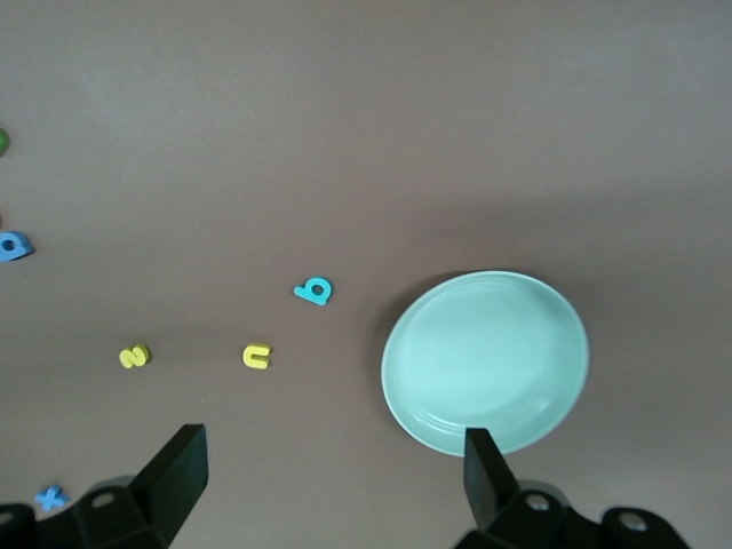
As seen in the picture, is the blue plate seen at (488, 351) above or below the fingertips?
above
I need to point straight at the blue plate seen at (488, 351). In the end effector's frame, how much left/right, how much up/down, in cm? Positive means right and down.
[13.3, 4.7]
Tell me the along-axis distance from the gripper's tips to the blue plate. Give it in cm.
27.2
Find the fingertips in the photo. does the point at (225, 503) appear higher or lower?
lower
